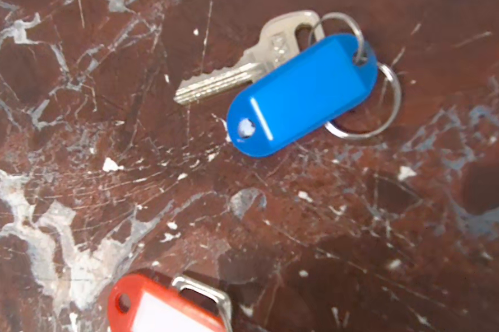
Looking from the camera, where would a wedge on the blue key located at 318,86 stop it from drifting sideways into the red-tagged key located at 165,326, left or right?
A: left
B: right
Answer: A
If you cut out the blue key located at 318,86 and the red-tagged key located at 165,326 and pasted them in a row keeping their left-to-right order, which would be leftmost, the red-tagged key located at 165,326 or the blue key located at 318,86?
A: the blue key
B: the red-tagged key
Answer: B
